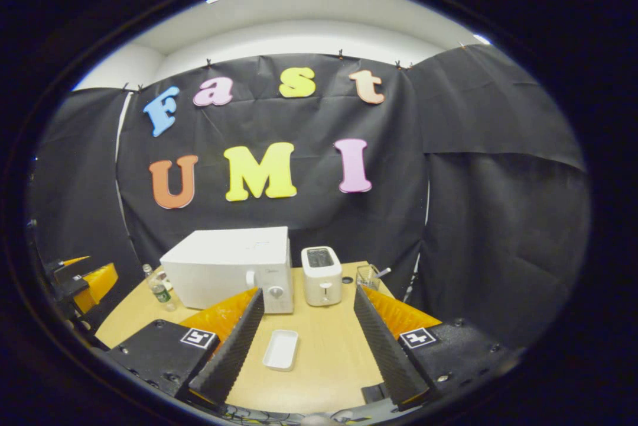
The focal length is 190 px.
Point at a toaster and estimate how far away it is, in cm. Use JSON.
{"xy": [321, 275], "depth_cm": 54.1}
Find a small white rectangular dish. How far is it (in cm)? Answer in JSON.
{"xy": [280, 349], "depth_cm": 38.3}
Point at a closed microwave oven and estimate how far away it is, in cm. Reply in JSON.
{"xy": [227, 266], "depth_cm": 46.2}
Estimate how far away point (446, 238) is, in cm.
76.4
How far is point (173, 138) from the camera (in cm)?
75.2
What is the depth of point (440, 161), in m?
0.732
